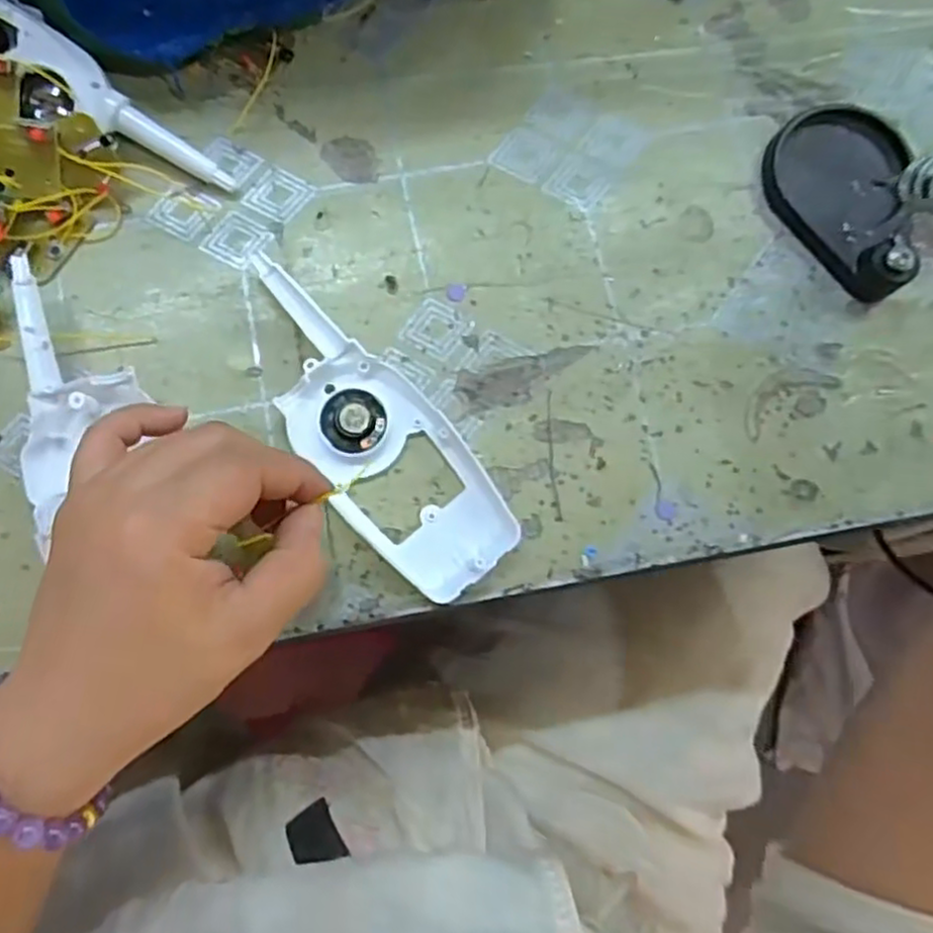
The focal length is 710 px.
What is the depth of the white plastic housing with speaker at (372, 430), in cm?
30.6
